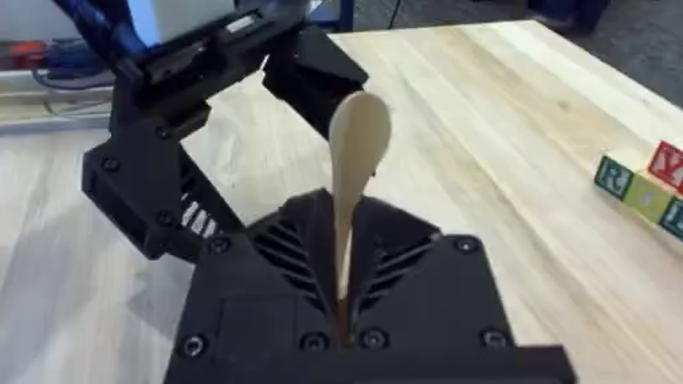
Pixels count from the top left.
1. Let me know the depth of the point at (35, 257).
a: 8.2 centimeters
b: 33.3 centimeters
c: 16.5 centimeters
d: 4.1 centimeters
b
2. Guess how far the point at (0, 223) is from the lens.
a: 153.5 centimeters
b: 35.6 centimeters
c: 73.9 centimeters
b
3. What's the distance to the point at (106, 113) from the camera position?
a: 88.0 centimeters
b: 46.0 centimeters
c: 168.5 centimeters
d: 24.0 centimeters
b
